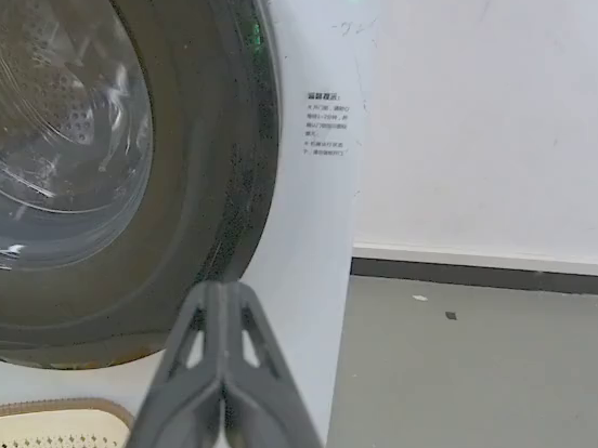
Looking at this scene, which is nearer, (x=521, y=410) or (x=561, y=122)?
(x=521, y=410)

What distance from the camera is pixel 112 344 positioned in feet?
1.473

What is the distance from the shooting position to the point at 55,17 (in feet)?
1.324

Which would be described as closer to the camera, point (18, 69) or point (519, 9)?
point (18, 69)

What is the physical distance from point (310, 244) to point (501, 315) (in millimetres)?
661

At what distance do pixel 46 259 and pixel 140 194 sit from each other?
129 millimetres

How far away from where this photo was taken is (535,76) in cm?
87.4

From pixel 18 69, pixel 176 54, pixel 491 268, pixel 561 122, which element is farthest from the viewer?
pixel 491 268

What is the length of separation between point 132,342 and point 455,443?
1.621 feet

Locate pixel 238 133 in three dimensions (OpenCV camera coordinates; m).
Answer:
(-0.041, -0.060, 0.355)

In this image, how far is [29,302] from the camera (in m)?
0.453

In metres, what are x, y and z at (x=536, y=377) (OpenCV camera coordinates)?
(0.359, 0.235, 0.852)

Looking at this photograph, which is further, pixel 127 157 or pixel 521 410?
pixel 521 410

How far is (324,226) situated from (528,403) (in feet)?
1.807

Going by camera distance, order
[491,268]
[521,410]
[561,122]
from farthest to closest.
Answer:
[491,268] → [561,122] → [521,410]

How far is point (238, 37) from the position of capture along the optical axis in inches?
12.84

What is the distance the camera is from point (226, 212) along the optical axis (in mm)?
381

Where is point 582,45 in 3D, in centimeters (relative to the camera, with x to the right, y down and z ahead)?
(40.4, -25.6, 85.1)

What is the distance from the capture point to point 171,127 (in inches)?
14.58

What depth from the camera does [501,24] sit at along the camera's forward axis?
0.841 m

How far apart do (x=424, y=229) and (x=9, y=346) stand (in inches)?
29.20

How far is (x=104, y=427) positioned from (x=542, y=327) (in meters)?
0.753

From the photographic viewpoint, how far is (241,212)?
379 mm
